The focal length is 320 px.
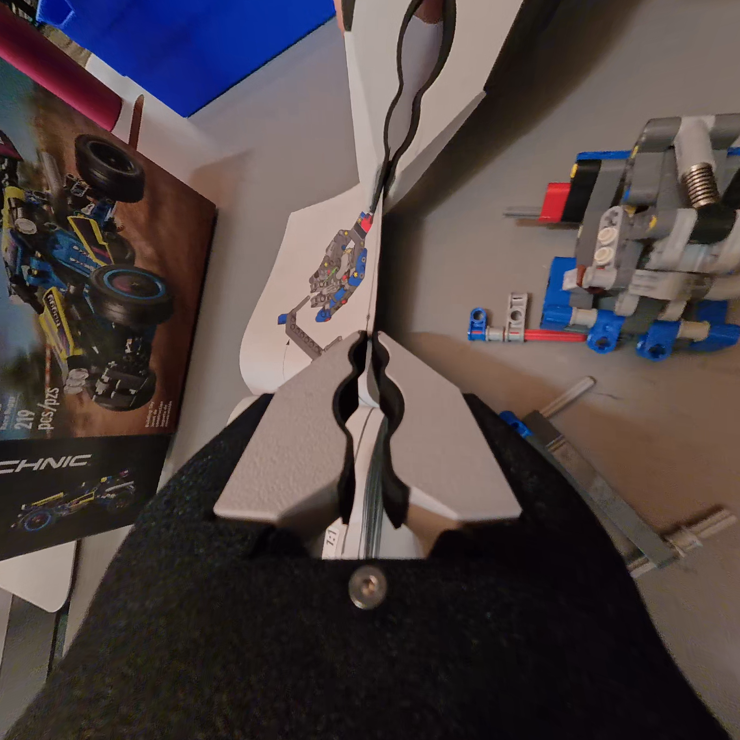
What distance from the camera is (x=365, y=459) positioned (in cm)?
16.3

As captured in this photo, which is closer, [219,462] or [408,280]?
[219,462]

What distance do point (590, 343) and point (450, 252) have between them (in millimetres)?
84

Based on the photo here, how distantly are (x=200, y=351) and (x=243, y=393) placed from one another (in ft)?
0.20

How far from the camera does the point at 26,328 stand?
0.17 m

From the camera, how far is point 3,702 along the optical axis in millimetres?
304

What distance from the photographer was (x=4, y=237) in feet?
0.53

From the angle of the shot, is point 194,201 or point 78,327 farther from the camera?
point 194,201

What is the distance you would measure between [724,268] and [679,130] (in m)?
0.05

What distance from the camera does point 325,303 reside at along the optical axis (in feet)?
0.58

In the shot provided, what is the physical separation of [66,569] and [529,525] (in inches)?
15.85

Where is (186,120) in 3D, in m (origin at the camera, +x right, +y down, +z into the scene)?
(-0.182, -0.247, 0.313)

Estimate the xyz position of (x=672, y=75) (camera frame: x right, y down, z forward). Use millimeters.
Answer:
(131, -127, 136)

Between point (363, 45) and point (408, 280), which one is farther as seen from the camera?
point (408, 280)

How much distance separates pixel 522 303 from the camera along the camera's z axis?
145 mm

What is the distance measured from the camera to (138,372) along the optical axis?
0.725 ft

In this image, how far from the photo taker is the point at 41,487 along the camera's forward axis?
0.18 m

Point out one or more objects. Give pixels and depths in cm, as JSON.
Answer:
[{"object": "axle", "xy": [571, 395], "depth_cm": 13.1}, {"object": "instruction booklet page", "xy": [320, 276], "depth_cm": 18.5}, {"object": "blue bin", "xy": [177, 43], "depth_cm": 24.7}]
